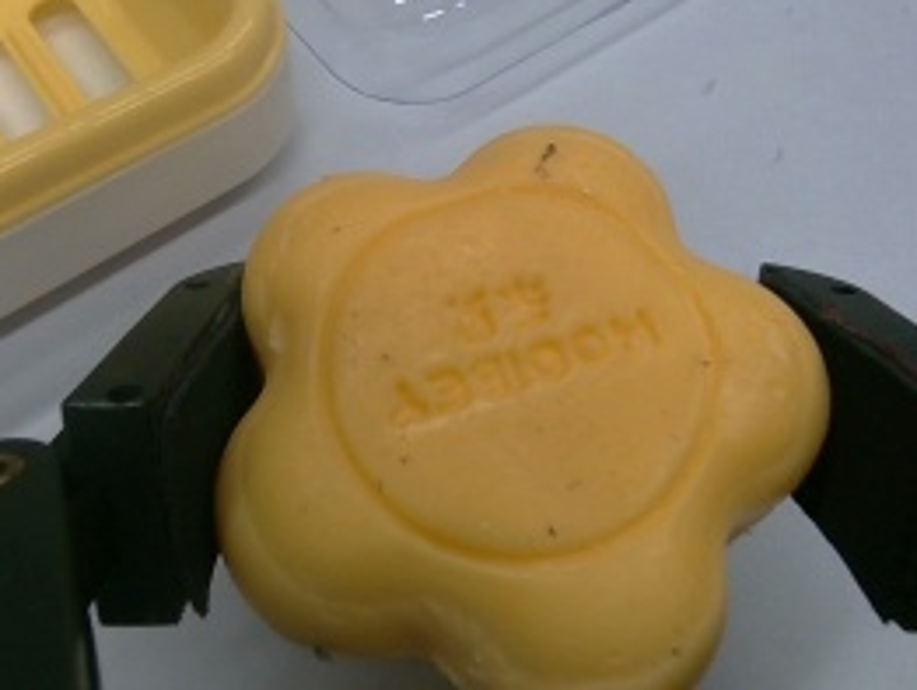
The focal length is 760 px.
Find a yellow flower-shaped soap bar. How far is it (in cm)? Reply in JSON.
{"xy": [533, 418], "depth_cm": 6.0}
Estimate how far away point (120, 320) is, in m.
0.138
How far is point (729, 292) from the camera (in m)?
0.068
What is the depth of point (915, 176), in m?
0.161
